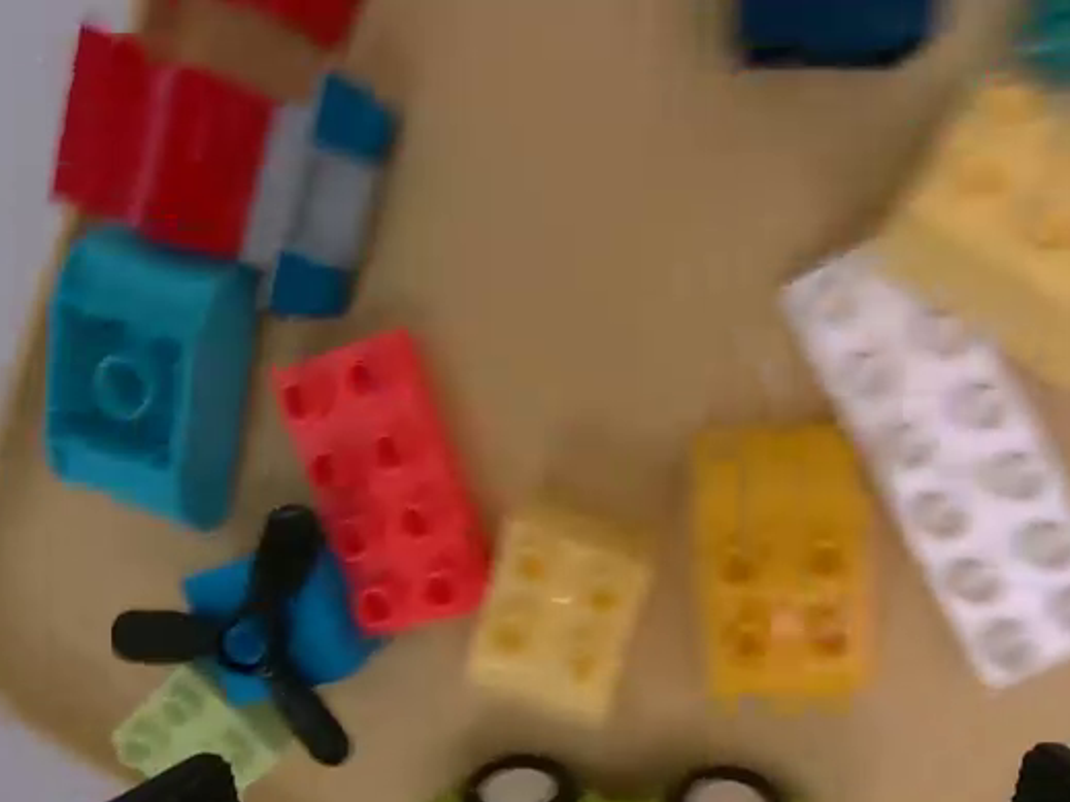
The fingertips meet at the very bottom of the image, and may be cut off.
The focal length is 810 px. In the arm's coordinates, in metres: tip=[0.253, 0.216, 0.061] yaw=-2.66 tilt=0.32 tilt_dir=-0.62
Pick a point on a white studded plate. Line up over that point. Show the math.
White studded plate: at (959, 464)
Going straight down, the gripper lands at: (685, 587)
Gap right in the picture ≈ 0.055 m
Gap up in the picture ≈ 0.030 m
Picture right, in the arm's axes = (cos(yaw), sin(yaw)) = (cos(-2.66), sin(-2.66)) = (-0.886, -0.463)
Picture up, in the arm's axes = (-sin(yaw), cos(yaw)) = (0.463, -0.886)
Move = gap right · picture right + gap up · picture up = 0.055 · (-0.886, -0.463) + 0.030 · (0.463, -0.886) = (-0.035, -0.052) m
New position = tip + move = (0.253, 0.216) + (-0.035, -0.052) = (0.218, 0.164) m
Length of the move = √((-0.035)² + (-0.052)²) = 0.063 m
Lined up before the move (within 0.02 m)? 0.063 ≥ 0.02, so no
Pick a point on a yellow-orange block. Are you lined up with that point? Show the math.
Yellow-orange block: at (784, 563)
Going straight down, the gripper lands at: (685, 587)
Gap right in the picture ≈ 0.020 m
Gap up in the picture ≈ 0.011 m
Picture right, in the arm's axes = (cos(yaw), sin(yaw)) = (cos(-2.66), sin(-2.66)) = (-0.886, -0.463)
Picture up, in the arm's axes = (-sin(yaw), cos(yaw)) = (0.463, -0.886)
Move = gap right · picture right + gap up · picture up = 0.020 · (-0.886, -0.463) + 0.011 · (0.463, -0.886) = (-0.013, -0.019) m
New position = tip + move = (0.253, 0.216) + (-0.013, -0.019) = (0.240, 0.197) m
Length of the move = √((-0.013)² + (-0.019)²) = 0.023 m
Lined up (within 0.02 m)? 0.023 ≥ 0.02, so no
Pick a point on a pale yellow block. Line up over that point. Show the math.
Pale yellow block: at (561, 611)
Going straight down, the gripper lands at: (685, 587)
Gap right in the picture ≈ -0.024 m
Gap up in the picture ≈ -0.001 m
Picture right, in the arm's axes = (cos(yaw), sin(yaw)) = (cos(-2.66), sin(-2.66)) = (-0.886, -0.463)
Picture up, in the arm's axes = (-sin(yaw), cos(yaw)) = (0.463, -0.886)
Move = gap right · picture right + gap up · picture up = -0.024 · (-0.886, -0.463) + (-0.001) · (0.463, -0.886) = (0.021, 0.012) m
New position = tip + move = (0.253, 0.216) + (0.021, 0.012) = (0.274, 0.228) m
Length of the move = √(0.021² + 0.012²) = 0.024 m
Lined up before the move (within 0.02 m)? 0.024 ≥ 0.02, so no
